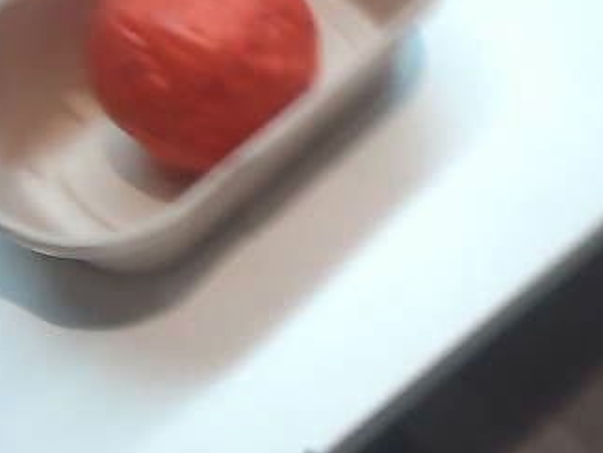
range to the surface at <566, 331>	0.977 m
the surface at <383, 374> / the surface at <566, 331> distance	0.768 m
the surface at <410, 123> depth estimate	0.317 m
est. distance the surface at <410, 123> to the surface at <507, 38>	0.059 m
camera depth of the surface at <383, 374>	0.269 m
